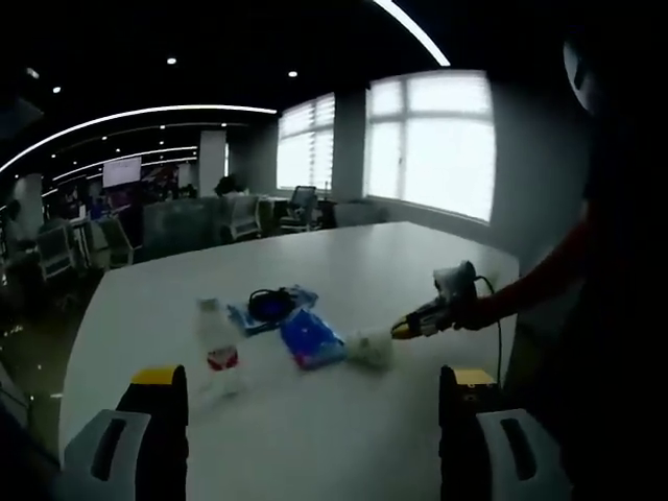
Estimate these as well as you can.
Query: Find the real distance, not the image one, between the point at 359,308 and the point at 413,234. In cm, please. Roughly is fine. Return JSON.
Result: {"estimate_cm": 90}
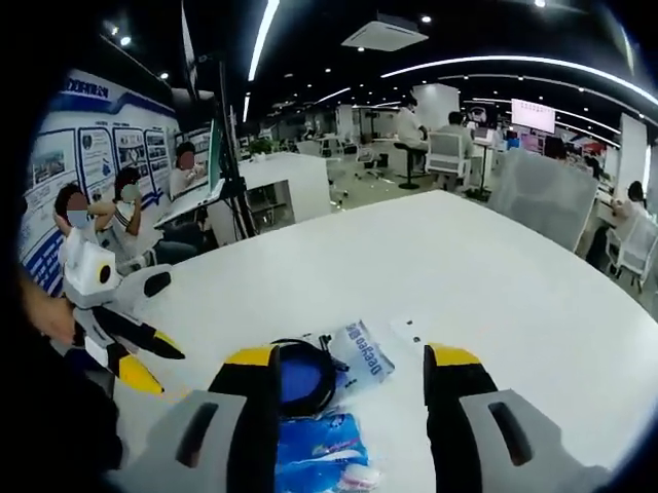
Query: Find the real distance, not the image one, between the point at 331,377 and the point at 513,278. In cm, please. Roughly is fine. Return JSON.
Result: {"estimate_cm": 42}
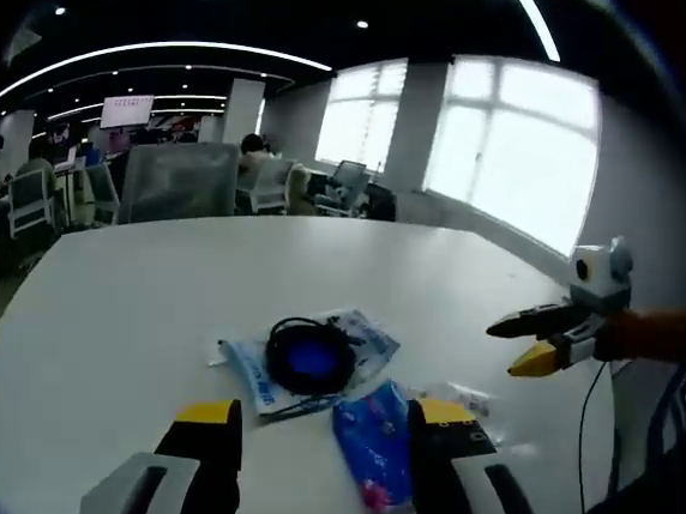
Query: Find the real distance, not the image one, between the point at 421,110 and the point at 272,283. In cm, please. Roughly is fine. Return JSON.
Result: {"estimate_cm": 276}
